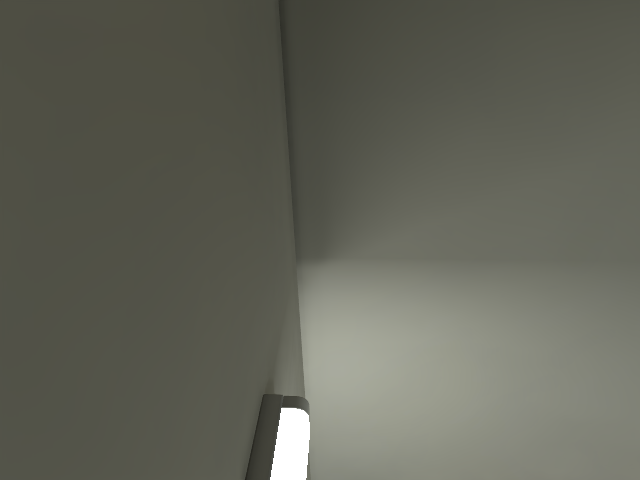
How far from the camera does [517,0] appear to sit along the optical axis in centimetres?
59.3

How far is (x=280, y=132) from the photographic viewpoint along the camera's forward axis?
0.64 m

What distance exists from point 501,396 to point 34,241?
1250 millimetres

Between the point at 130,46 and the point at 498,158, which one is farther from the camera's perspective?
the point at 498,158

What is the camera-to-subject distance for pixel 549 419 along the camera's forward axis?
113.7cm

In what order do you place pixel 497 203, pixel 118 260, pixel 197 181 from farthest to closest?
1. pixel 497 203
2. pixel 197 181
3. pixel 118 260

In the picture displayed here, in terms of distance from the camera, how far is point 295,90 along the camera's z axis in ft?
2.24

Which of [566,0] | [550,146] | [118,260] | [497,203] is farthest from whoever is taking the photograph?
[497,203]

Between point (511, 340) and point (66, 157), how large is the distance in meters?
1.07

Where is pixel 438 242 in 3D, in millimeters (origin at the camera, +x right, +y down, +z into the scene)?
(270, 6, 833)

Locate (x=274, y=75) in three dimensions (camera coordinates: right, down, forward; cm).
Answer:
(-7.2, -26.1, 58.1)

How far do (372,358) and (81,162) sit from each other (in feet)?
3.26

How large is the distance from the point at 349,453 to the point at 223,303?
3.930 feet

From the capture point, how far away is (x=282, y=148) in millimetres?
666

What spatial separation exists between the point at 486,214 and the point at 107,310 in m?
0.78

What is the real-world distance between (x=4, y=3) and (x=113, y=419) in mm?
171

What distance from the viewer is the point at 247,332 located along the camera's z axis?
42.6 cm

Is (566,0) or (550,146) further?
(550,146)

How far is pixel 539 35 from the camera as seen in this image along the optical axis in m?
0.62

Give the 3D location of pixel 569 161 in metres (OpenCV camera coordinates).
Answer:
(0.493, -0.155, 0.723)

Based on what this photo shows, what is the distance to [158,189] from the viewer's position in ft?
0.71

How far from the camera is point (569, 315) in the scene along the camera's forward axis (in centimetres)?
92.1

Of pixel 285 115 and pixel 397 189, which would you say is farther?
pixel 397 189
